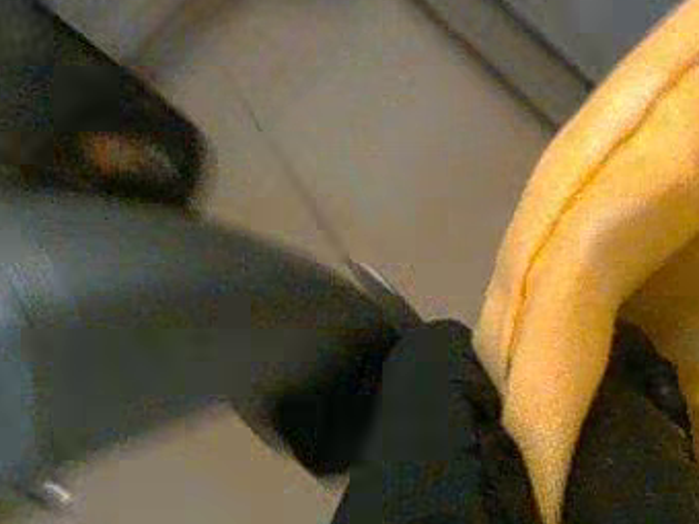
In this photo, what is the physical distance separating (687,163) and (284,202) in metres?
0.901

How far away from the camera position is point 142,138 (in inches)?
39.89

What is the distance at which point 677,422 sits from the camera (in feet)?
0.228

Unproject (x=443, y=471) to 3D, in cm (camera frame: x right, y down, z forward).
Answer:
(0.7, 1.6, 6.2)

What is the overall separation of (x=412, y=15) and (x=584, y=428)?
3.034ft

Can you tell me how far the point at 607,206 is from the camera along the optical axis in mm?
67

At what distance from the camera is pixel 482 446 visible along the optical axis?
0.063 meters

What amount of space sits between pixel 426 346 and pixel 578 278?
0.017 meters

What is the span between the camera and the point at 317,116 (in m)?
0.977

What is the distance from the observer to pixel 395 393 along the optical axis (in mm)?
73

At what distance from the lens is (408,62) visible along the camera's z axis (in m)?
0.924

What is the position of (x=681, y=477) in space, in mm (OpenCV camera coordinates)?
(25, 16, 60)

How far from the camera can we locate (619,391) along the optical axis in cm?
6.9

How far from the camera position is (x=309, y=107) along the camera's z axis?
992 mm

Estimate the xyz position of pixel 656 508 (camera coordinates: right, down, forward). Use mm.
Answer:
(23, 18, 59)

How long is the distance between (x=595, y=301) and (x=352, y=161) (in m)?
0.862
